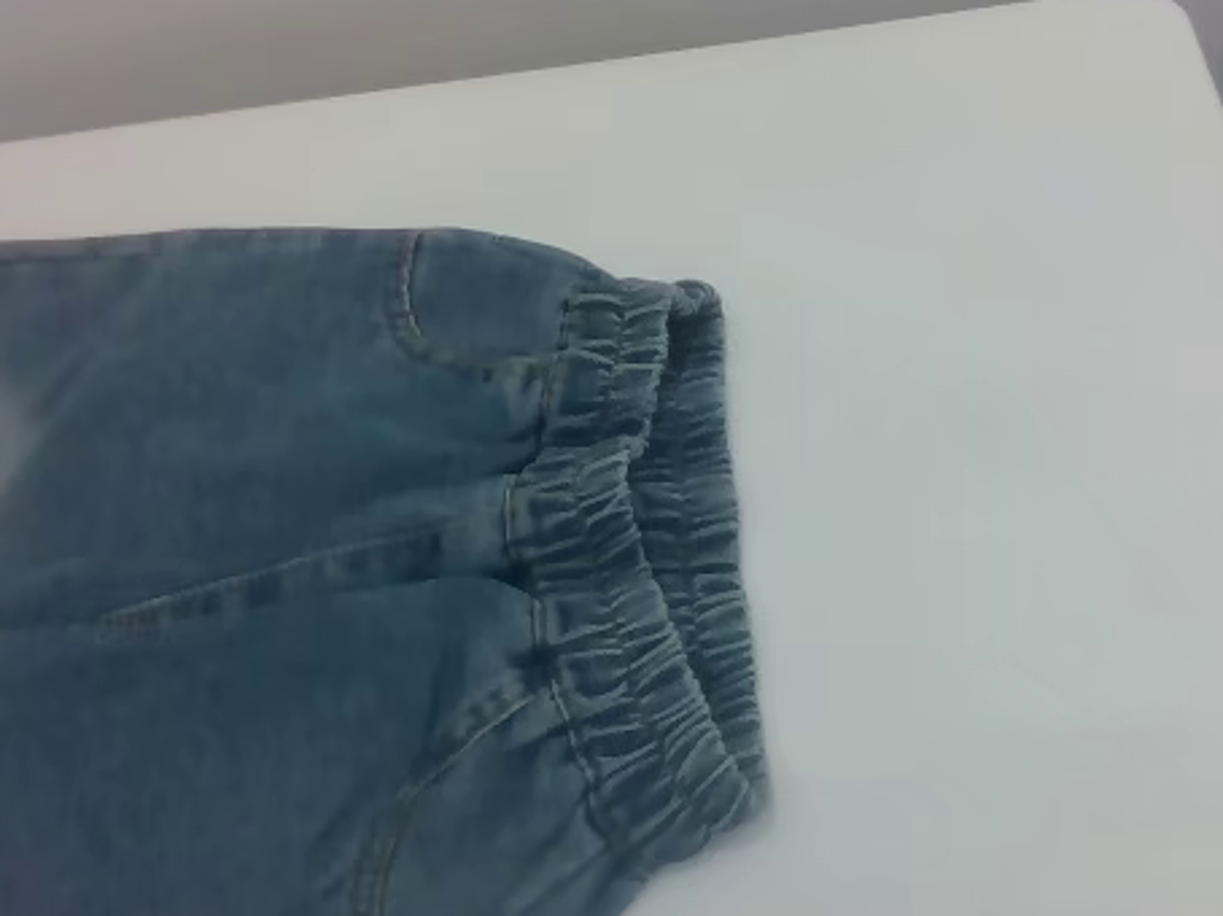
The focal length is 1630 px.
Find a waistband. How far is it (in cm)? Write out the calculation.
Location: (647, 588)
Edges: (532, 582), (736, 562)
Apparent size = √((736 - 532)² + (582 - 562)²) = 205 px
Actual size ≈ 6.8 cm
Distance from the camera = focal length · actual size / apparent size = 1630 · 6.8 / 205 = 54.1 cm
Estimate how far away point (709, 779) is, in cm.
49.0
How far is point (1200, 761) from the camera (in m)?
0.480
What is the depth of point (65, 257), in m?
0.658
